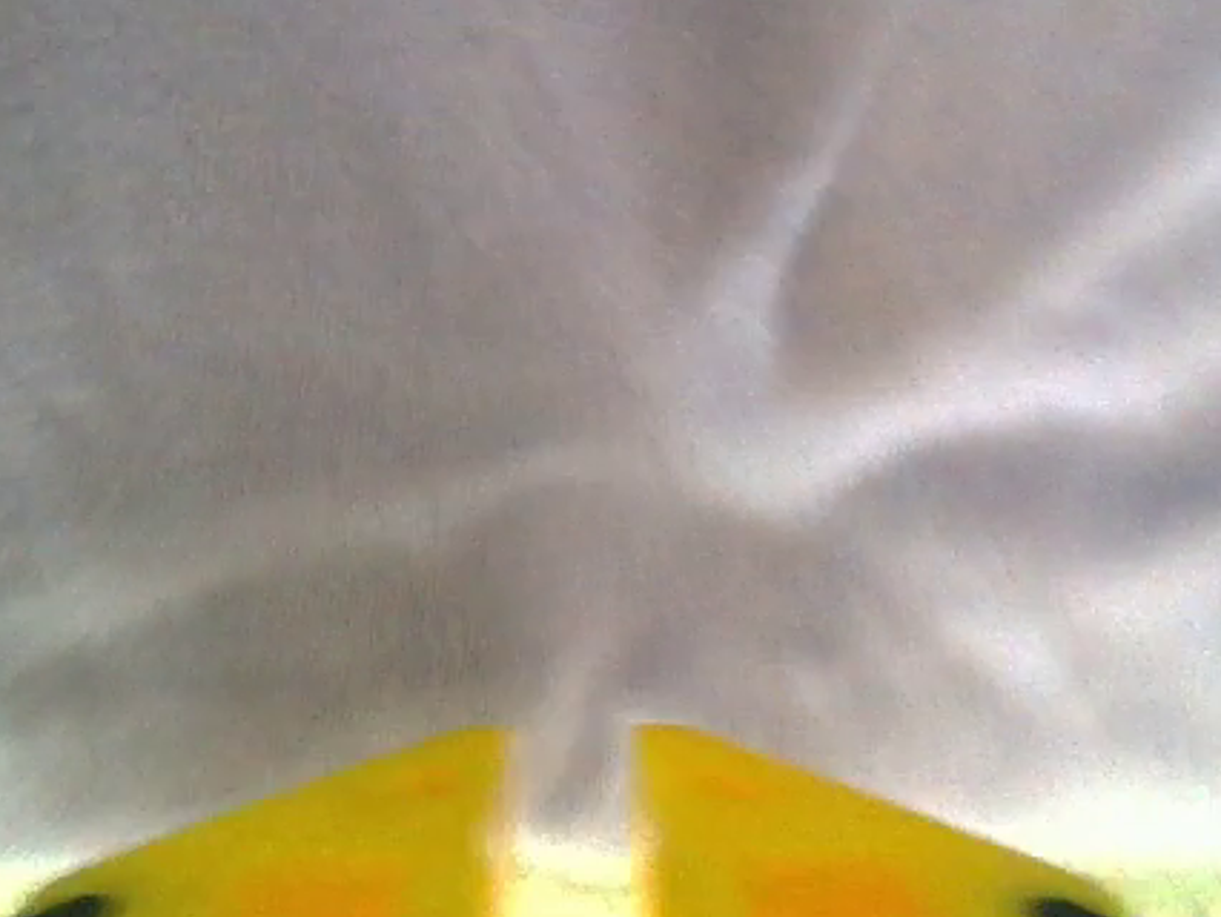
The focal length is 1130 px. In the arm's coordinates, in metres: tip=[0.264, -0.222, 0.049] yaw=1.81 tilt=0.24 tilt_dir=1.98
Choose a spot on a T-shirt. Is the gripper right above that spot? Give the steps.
T-shirt: pixel (482, 193)
Where the gripper would land: (498, 577)
Offset right in the image ≈ -0.001 m
Offset up in the image ≈ 0.042 m
Image right, in the arm's axes = (cos(yaw), sin(yaw)) = (cos(1.81), sin(1.81)) = (-0.237, 0.972)
Image up, in the arm's axes = (-sin(yaw), cos(yaw)) = (-0.972, -0.237)
Move = offset right × image right + offset up × image up = -0.001 × (-0.237, 0.972) + 0.042 × (-0.972, -0.237) = (-0.041, -0.011) m
Target = tip + move = (0.264, -0.222) + (-0.041, -0.011) = (0.223, -0.233) m
Length of the move = √((-0.041)² + (-0.011)²) = 0.042 m
Lined up (within 0.02 m)? 0.042 ≥ 0.02, so no
